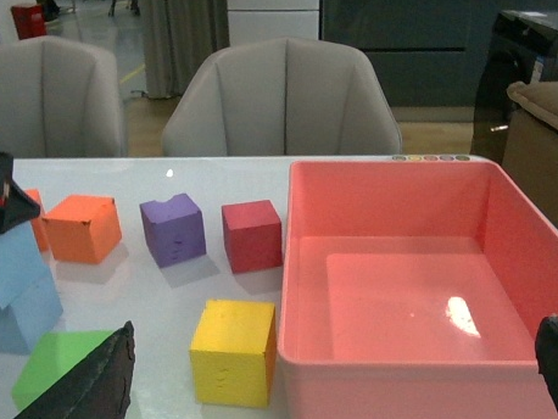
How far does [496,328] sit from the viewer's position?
0.478 meters

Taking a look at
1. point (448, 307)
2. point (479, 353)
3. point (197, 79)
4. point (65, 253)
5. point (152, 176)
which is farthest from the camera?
point (197, 79)

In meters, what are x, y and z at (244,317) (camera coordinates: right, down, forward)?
(-0.029, 0.090, 0.401)

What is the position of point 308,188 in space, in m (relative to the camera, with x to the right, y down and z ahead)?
(0.037, -0.026, 0.607)

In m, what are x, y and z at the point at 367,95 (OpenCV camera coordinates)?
(0.182, -0.235, 1.010)

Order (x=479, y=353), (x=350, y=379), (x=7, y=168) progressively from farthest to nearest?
(x=479, y=353), (x=7, y=168), (x=350, y=379)

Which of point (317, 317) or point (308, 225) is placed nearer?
point (317, 317)

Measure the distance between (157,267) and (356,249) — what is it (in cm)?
24.4

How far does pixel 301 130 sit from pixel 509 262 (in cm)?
64.3

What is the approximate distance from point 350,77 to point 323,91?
64 mm

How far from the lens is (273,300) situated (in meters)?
0.525

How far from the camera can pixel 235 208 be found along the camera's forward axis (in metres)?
0.575

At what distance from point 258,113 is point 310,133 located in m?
0.120

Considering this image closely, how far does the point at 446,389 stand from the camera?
1.024 ft

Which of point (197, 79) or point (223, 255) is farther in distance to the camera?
point (197, 79)

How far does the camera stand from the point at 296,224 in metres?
0.558

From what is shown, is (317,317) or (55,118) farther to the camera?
(55,118)

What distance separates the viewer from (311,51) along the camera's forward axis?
104.8cm

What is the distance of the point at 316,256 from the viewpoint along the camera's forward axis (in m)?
0.592

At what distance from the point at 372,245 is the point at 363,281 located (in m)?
0.077

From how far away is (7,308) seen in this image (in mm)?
424

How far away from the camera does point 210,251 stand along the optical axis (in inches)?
24.04

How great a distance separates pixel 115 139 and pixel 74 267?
47.2cm
